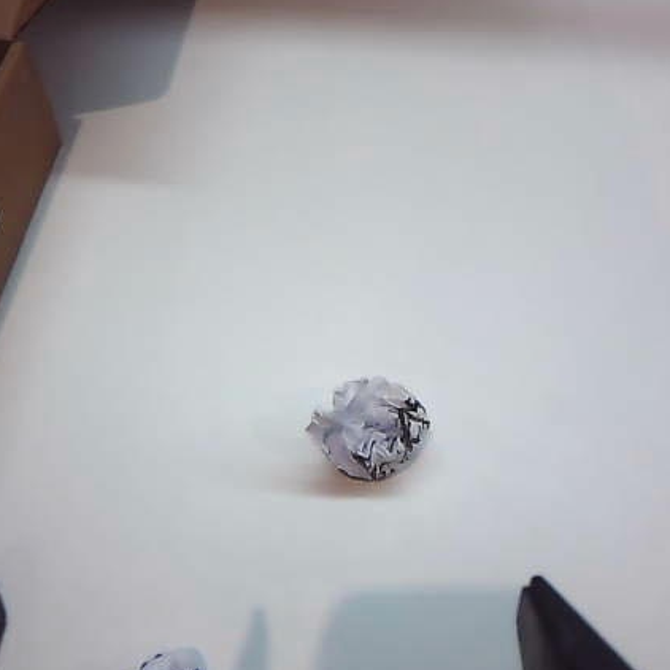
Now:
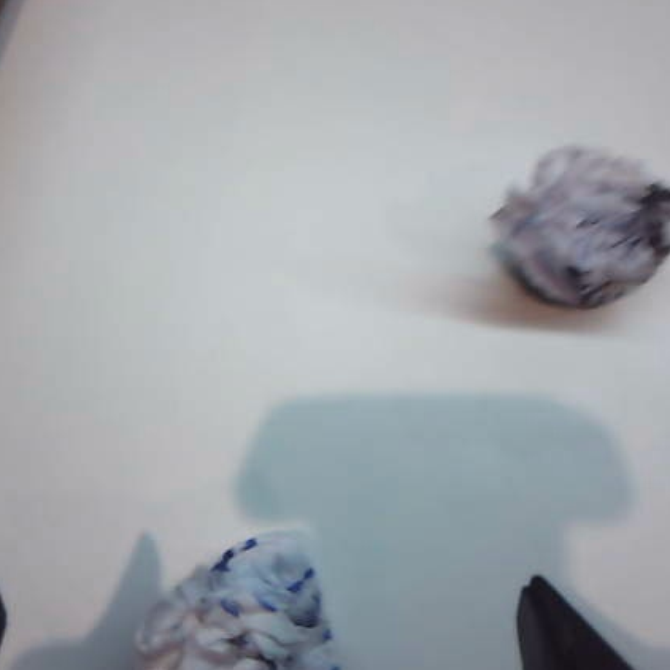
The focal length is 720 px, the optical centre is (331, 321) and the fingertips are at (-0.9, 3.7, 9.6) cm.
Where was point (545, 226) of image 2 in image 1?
[343, 431]
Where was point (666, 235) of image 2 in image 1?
[412, 432]
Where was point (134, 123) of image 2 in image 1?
[84, 380]
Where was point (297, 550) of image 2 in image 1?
[188, 656]
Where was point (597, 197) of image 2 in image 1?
[378, 408]
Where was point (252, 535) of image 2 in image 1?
[159, 651]
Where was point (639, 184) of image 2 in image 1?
[400, 400]
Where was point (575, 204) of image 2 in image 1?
[365, 414]
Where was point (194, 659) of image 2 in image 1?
out of view
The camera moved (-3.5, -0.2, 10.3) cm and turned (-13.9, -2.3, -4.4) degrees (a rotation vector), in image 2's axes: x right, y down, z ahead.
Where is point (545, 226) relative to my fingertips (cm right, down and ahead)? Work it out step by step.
Match in image 1: (343, 431)
Lens distortion: small
With the camera's turn undone = (343, 431) rotated by (13.9, 2.3, 4.4) degrees = (370, 257)
Disparity in x = 370 - 545 = -175 px
Pixels from centre = 370 - 331 = 39 px
Depth = (focal length * move right - pixels from centre * move ahead) / disparity = (720 * (-3.5) - 39 * 10.3) / (-175) = (-2520 - 401.7) / (-175) = -2921.7 / (-175) = 16.7 cm
Right of the camera = (x - centre x) * depth / focal length = (545 - 331) * 16.7 / 720 = 5.0 cm
Down from the camera = (y - centre y) * depth / focal length = (226 - 321) * 16.7 / 720 = -2.2 cm
Offset = (right, down, depth) - fingertips = (5.0, -2.2, 16.7) - (-0.9, 3.7, 9.6) = (5.9, -5.9, 7.1) cm
Between the fingers? no
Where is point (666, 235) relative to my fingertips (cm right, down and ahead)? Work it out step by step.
Match in image 1: (412, 432)
Lens distortion: small
With the camera's turn undone = (412, 432) rotated by (13.9, 2.3, 4.4) degrees = (439, 264)
Disparity in x = 439 - 666 = -227 px
Pixels from centre = 439 - 331 = 108 px
Depth = (focal length * move right - pixels from centre * move ahead) / disparity = (720 * (-3.5) - 108 * 10.3) / (-227) = (-2520 - 1112.4) / (-227) = -3632.4 / (-227) = 16.0 cm
Right of the camera = (x - centre x) * depth / focal length = (666 - 331) * 16.0 / 720 = 7.4 cm
Down from the camera = (y - centre y) * depth / focal length = (235 - 321) * 16.0 / 720 = -1.9 cm
Offset = (right, down, depth) - fingertips = (7.4, -1.9, 16.0) - (-0.9, 3.7, 9.6) = (8.3, -5.6, 6.4) cm
Between the fingers? no
